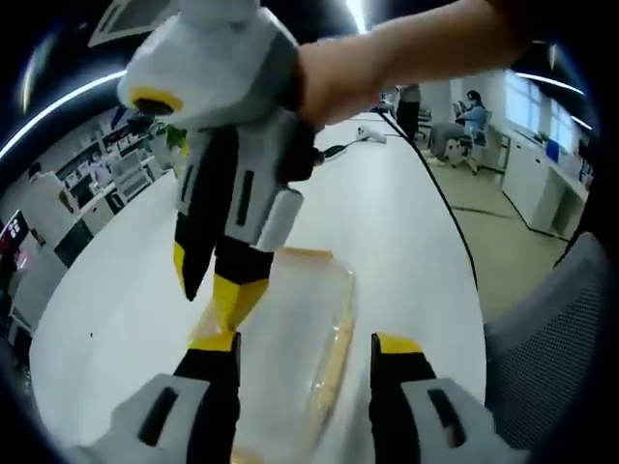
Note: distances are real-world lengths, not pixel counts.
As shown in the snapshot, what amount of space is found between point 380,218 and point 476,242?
1486 millimetres

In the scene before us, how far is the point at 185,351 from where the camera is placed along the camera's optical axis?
0.188m

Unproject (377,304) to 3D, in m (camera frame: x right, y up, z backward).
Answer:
(0.080, -0.071, -0.209)

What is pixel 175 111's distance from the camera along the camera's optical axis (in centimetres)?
6.6

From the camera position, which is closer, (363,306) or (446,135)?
(363,306)

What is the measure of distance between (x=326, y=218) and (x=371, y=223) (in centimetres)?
7.6

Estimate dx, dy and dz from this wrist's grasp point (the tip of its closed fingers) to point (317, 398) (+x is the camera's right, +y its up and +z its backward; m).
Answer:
(0.014, -0.092, -0.019)

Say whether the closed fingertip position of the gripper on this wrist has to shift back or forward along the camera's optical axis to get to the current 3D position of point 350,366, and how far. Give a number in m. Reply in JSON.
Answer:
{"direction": "forward", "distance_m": 0.039}

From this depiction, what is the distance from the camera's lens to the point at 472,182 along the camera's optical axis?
1.843 metres

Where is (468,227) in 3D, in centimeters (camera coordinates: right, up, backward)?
(137.0, 10.9, -130.7)

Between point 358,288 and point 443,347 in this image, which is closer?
point 443,347

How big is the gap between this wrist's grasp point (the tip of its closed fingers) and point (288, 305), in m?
0.106

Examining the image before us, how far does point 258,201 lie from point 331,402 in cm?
17.6

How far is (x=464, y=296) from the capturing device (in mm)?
189

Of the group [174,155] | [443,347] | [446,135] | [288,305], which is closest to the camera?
[443,347]

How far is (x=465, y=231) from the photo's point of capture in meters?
1.283

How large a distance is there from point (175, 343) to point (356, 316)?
0.224 metres

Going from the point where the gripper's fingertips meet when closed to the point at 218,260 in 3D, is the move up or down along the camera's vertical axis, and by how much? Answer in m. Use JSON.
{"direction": "up", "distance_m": 0.040}

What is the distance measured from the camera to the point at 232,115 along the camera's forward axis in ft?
0.240

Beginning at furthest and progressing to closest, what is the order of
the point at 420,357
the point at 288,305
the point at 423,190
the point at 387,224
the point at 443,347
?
the point at 423,190 > the point at 387,224 > the point at 288,305 > the point at 443,347 > the point at 420,357

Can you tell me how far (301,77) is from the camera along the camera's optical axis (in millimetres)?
72

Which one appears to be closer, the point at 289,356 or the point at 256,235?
the point at 256,235

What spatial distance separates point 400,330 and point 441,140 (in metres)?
3.028

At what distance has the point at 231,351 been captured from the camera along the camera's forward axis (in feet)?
0.261

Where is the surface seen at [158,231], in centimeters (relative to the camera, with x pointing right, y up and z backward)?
(-36.6, 2.3, -41.3)

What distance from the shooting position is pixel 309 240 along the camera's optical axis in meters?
0.305

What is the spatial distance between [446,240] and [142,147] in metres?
4.735
